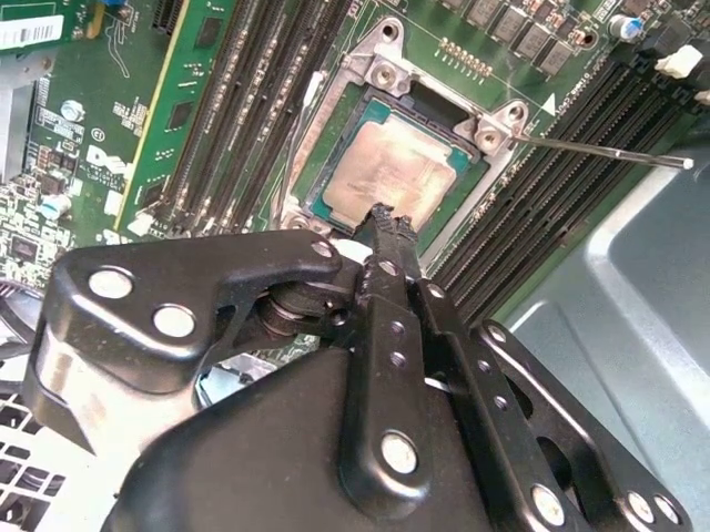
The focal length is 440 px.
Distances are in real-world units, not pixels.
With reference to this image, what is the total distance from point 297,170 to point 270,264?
0.303 ft

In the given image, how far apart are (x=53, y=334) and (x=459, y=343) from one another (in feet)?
0.25

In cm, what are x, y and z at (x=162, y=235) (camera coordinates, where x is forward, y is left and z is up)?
(20.0, 8.7, 1.3)

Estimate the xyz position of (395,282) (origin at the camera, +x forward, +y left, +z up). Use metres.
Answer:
(0.117, -0.011, -0.005)

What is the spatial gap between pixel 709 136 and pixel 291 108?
0.16 m

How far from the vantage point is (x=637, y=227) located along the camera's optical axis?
17.9 centimetres

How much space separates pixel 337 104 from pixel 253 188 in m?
0.05

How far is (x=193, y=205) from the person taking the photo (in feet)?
0.61

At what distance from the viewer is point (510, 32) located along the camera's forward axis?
0.15 metres

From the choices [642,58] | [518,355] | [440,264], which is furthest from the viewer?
[440,264]

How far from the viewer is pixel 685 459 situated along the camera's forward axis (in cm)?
12.5

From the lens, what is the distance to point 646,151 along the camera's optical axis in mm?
172

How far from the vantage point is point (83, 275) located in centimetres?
6.6

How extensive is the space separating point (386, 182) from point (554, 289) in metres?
0.09

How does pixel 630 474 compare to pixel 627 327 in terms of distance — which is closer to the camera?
pixel 630 474

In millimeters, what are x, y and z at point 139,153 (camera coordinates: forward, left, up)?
(143, 70, 36)

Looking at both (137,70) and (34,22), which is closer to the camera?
(34,22)

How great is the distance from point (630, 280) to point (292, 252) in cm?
13.9

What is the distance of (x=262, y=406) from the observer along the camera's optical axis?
65mm

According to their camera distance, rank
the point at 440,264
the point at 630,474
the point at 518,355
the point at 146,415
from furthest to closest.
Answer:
the point at 440,264 > the point at 518,355 > the point at 630,474 > the point at 146,415

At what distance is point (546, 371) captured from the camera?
0.11 meters

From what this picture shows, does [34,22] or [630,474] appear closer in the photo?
[630,474]

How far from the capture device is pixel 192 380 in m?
0.07
